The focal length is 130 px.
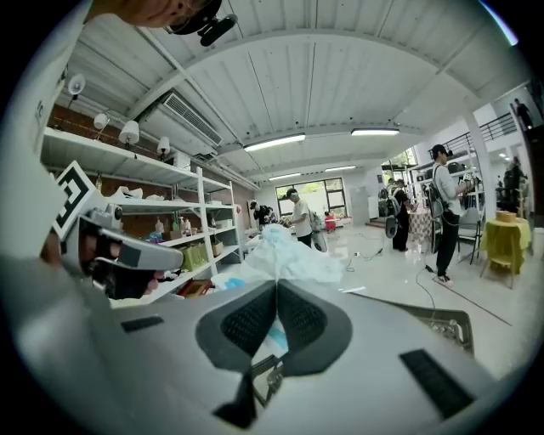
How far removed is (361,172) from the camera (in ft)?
15.973

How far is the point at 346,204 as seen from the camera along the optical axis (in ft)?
16.749

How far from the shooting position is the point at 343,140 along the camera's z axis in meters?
3.057

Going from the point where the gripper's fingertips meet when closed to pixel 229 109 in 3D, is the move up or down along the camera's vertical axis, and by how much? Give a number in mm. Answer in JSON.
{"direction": "up", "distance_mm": 1756}

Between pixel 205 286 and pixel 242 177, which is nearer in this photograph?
pixel 205 286

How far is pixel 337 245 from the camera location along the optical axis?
334.6cm

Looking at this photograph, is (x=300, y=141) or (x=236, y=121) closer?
(x=236, y=121)

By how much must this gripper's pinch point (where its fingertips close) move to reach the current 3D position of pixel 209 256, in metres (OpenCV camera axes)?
(-0.953, 0.531, 1.568)

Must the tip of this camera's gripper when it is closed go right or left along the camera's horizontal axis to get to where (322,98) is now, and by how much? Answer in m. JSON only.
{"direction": "right", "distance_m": 0.764}

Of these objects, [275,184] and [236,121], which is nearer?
[236,121]

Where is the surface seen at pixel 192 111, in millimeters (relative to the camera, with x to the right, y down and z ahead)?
(-1136, -1402, 1269)

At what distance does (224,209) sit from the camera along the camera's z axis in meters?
2.713

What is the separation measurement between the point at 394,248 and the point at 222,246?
11.500ft

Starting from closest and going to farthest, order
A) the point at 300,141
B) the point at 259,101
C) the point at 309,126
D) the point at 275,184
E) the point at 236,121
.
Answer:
the point at 259,101 → the point at 236,121 → the point at 309,126 → the point at 300,141 → the point at 275,184

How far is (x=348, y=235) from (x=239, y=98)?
466.0 centimetres

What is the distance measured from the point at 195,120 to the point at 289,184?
4.170 meters

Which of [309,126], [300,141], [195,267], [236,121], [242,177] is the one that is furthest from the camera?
[242,177]

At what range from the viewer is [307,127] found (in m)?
2.425

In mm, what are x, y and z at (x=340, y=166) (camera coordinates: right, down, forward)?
(2430, -1852, 4453)

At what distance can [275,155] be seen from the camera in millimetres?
3729

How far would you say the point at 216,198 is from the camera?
10.377 feet

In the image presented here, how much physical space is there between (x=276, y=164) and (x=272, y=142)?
7.206 ft

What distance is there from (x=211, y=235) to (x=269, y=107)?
8.884 feet

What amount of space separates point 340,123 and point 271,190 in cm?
349.7

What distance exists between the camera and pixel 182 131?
1.456m

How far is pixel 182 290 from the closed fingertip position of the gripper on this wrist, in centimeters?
210.3

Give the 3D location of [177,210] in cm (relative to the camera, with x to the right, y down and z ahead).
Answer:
(-158.4, -8.2, 175.2)
